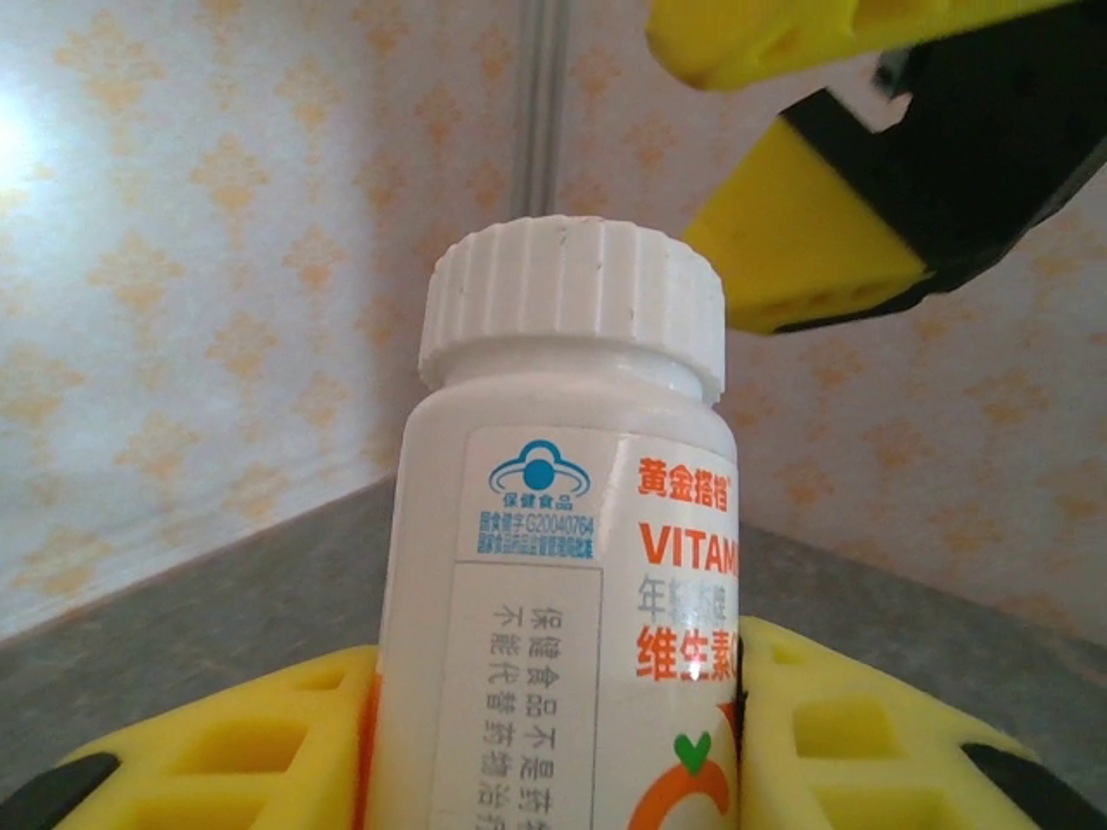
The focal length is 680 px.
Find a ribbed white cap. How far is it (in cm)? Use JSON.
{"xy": [575, 319], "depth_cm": 7.3}
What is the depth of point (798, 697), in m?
0.068
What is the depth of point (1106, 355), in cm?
52.3
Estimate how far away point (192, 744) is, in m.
0.064
